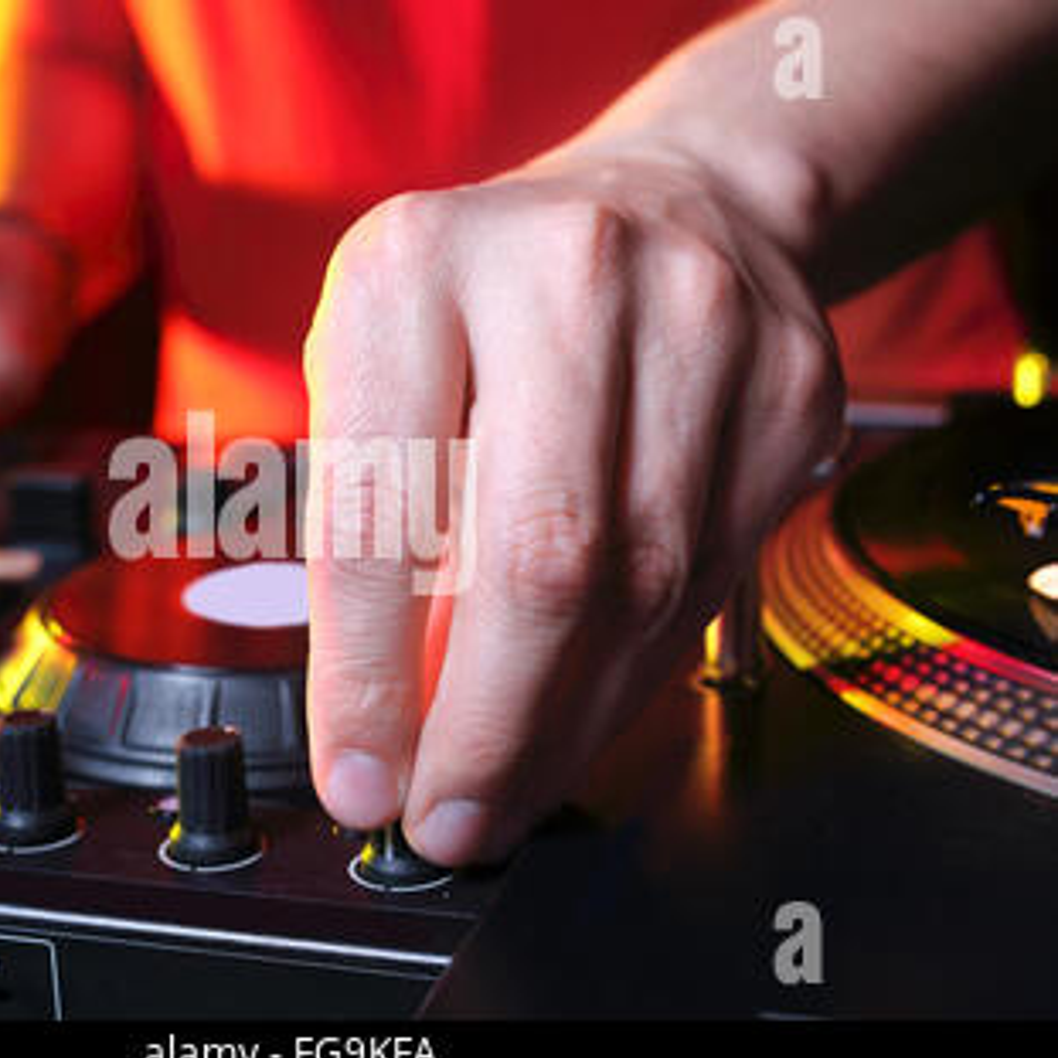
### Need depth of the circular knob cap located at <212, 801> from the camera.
around 35.0 centimetres

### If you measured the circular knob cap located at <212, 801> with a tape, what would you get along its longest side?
around 2.2 centimetres

